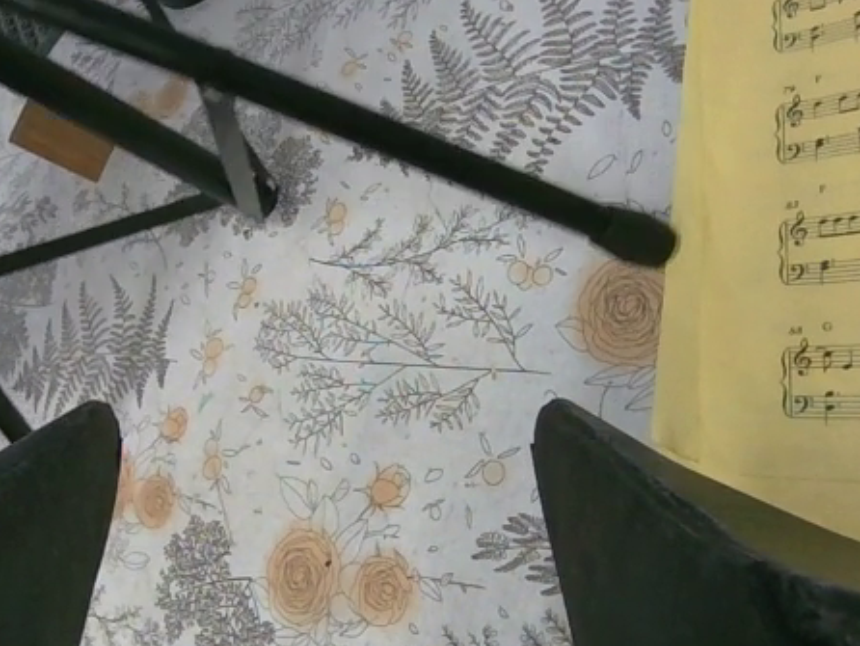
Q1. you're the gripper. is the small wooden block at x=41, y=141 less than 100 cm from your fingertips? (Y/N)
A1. Y

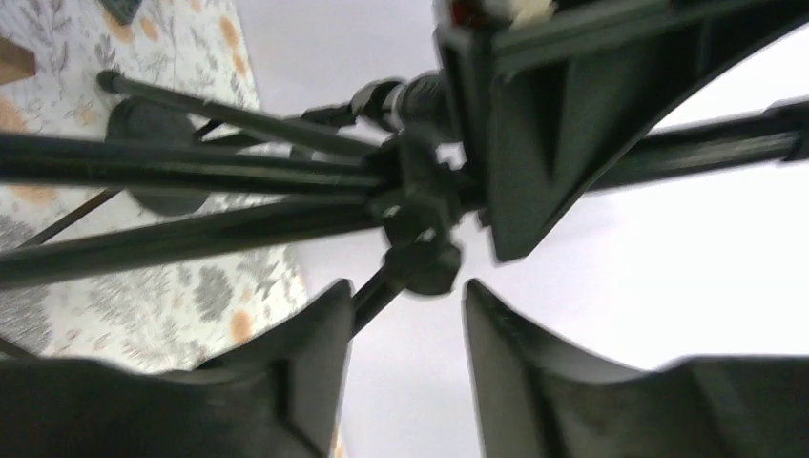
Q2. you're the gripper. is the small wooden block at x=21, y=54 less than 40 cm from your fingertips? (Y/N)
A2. Y

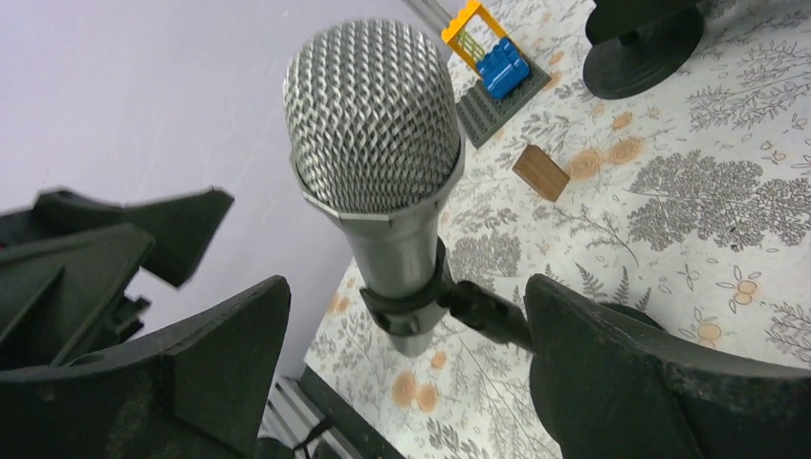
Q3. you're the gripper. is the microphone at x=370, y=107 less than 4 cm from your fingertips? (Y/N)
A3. N

